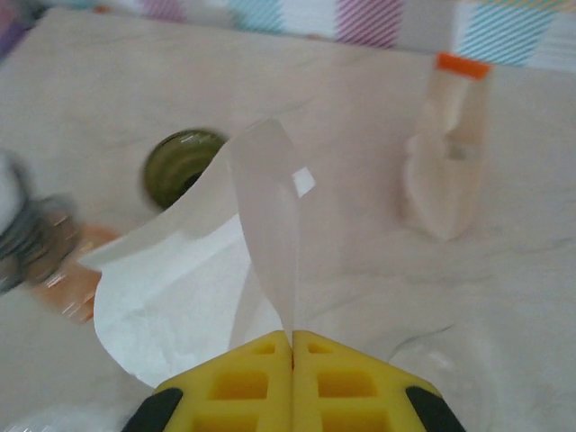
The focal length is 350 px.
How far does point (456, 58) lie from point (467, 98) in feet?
0.142

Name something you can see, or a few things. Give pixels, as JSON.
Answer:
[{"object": "white coffee filter", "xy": [180, 270]}]

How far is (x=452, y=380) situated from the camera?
33.4cm

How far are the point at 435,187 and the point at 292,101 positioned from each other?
0.813 ft

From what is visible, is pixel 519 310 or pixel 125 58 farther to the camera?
pixel 125 58

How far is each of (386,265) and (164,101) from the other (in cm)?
39.4

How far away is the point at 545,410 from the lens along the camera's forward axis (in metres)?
0.316

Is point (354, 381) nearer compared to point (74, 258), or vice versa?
point (354, 381)

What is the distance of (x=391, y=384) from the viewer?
0.209 ft

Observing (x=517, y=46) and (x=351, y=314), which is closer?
(x=351, y=314)

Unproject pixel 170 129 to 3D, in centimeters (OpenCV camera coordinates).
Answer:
(-16.1, -12.6, 50.2)

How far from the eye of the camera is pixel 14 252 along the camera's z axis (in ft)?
0.922

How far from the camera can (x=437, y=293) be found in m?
0.368

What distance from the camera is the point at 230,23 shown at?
576mm

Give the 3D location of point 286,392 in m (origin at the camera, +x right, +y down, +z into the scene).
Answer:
(0.000, 0.031, 0.062)

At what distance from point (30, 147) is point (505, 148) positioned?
653mm

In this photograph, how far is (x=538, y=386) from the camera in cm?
32.4

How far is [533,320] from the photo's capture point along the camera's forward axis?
0.347 metres
